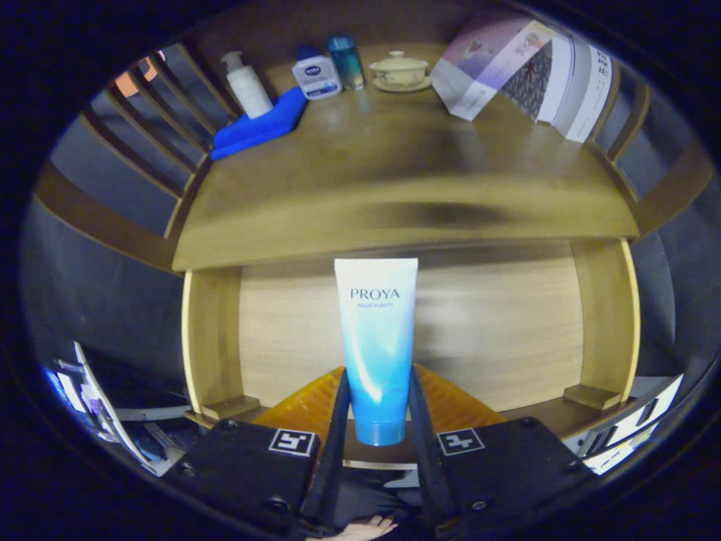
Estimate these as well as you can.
drawer (x, y): 496,326
pixel of the blue-and-white cosmetic tube: 375,346
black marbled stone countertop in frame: NO.
countertop position in the image: 390,180
